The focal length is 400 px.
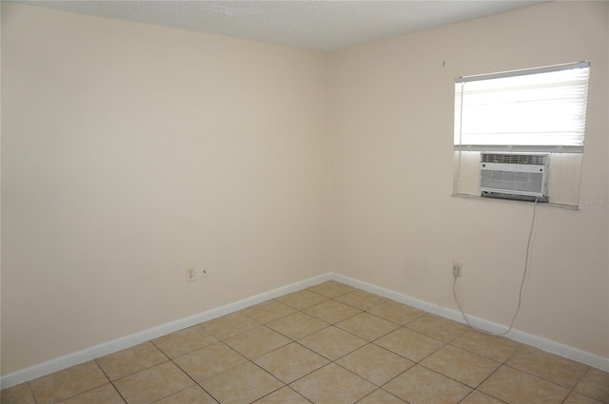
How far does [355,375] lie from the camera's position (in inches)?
99.2

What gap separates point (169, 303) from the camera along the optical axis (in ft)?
10.2

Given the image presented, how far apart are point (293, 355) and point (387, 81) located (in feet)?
7.65

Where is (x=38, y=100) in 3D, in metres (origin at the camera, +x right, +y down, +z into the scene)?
(-1.61, -0.62, 2.45)

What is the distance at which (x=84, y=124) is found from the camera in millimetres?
2619

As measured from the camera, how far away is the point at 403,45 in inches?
130

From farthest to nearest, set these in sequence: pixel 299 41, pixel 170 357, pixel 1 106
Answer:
pixel 299 41 → pixel 170 357 → pixel 1 106

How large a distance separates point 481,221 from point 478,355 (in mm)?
938

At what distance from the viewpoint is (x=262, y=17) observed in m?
2.71

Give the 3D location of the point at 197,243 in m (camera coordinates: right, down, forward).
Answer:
(-0.85, 0.33, 3.23)

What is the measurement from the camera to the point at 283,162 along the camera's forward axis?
3.71 m

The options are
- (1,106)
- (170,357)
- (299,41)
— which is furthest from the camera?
(299,41)

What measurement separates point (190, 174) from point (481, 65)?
2.28 m

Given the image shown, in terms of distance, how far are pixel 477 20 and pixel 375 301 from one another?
2.38 metres

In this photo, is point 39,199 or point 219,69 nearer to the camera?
point 39,199

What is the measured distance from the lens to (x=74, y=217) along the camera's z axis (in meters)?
2.64

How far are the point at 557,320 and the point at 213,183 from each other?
104 inches

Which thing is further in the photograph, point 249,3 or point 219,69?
point 219,69

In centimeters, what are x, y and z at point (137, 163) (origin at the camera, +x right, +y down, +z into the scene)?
(-118, -28, 286)

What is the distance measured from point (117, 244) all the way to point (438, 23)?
2.79m

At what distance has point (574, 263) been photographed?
8.41 ft

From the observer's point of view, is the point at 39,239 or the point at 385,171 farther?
the point at 385,171

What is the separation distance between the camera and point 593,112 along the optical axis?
2.41m
